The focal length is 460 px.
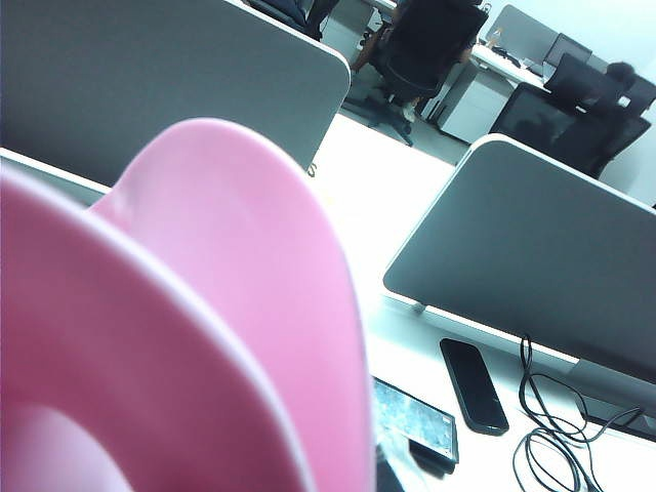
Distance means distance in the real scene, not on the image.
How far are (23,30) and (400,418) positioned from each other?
68.2cm

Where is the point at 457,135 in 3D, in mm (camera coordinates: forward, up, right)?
(4142, 963, 1097)

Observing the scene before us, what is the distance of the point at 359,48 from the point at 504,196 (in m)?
3.489

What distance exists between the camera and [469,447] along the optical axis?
0.672 metres

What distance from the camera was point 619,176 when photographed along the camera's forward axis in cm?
340.4

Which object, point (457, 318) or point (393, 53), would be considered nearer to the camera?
point (457, 318)

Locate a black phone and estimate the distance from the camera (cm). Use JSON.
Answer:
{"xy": [474, 384], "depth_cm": 76.0}

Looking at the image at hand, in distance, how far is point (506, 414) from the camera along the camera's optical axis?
75.6cm

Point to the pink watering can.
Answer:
[186, 339]

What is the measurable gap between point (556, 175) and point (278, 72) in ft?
1.373

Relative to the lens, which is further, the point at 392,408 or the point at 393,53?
the point at 393,53

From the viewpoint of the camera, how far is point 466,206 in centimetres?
71.4

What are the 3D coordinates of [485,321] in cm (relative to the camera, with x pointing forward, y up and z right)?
(86.7, -14.3, 28.1)

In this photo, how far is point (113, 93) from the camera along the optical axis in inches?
24.15

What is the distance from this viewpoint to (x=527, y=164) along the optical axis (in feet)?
2.190

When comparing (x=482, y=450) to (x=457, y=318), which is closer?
(x=482, y=450)

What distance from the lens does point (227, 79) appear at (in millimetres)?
598

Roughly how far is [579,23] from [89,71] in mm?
3992

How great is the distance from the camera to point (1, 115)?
637 millimetres
